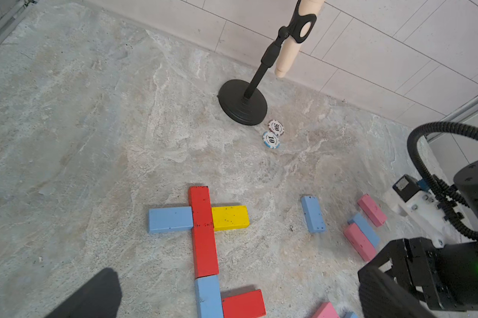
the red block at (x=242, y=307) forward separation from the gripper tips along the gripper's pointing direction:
5.3 in.
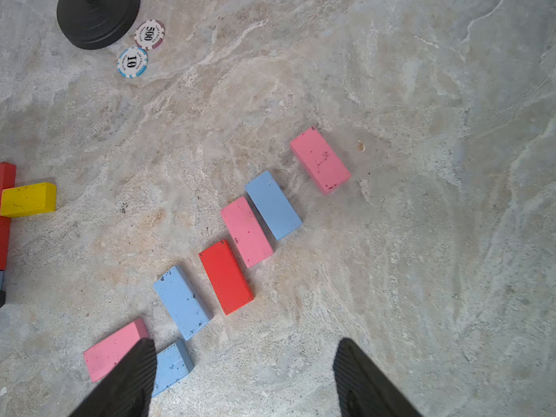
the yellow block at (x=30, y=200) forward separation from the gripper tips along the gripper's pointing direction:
8.3 in.
